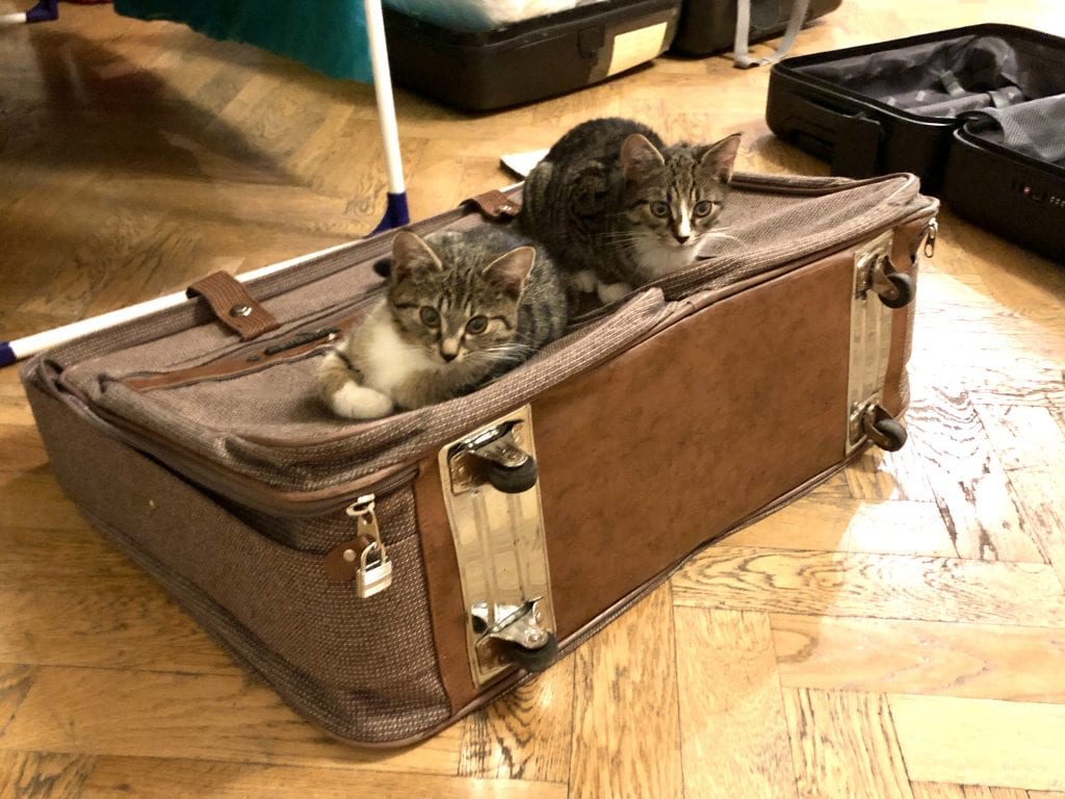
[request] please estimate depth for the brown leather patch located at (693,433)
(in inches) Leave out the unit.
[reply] 44.6
